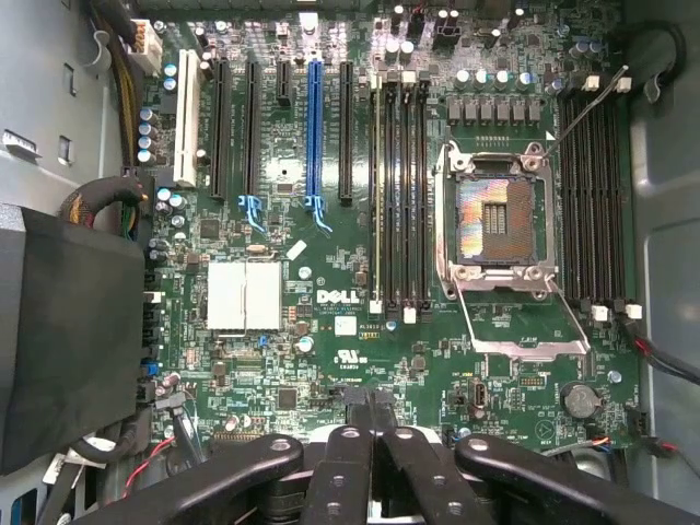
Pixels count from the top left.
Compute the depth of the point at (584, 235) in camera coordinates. 271 mm
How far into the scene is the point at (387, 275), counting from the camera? 270 mm
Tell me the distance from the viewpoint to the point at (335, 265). 274 mm
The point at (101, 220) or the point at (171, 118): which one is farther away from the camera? The point at (171, 118)
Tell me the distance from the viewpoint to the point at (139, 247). 246 mm
